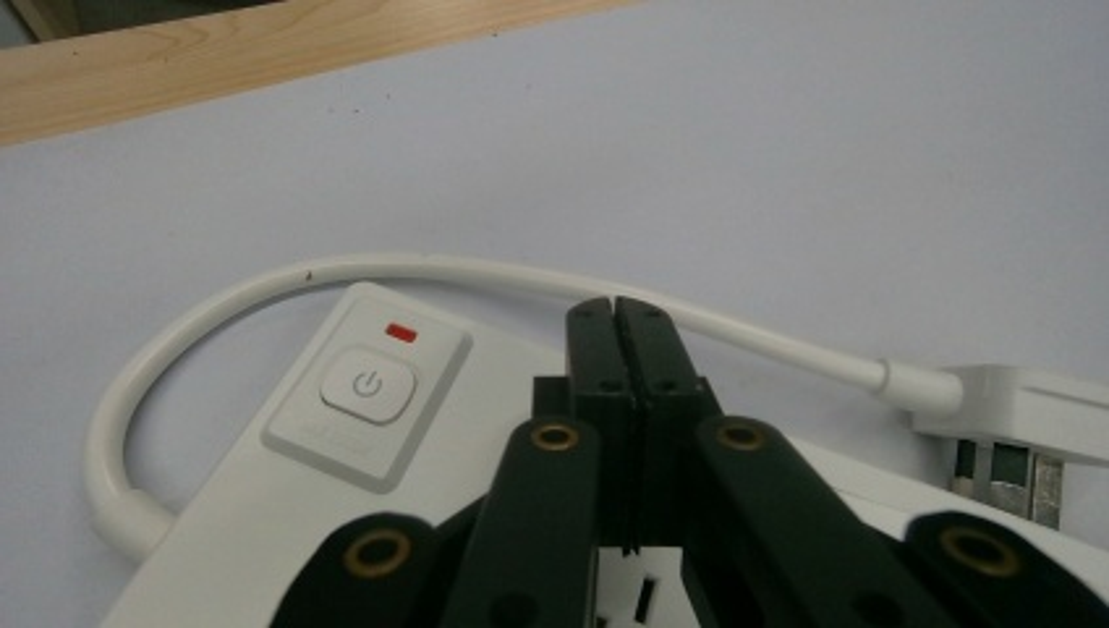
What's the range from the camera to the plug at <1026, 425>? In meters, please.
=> Approximately 0.119 m
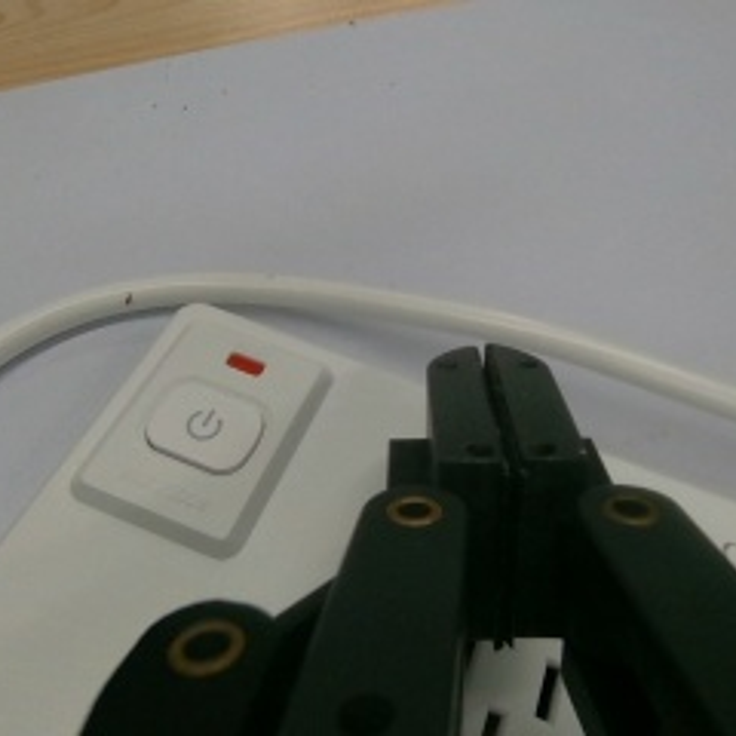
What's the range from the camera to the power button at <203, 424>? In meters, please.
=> Approximately 0.109 m
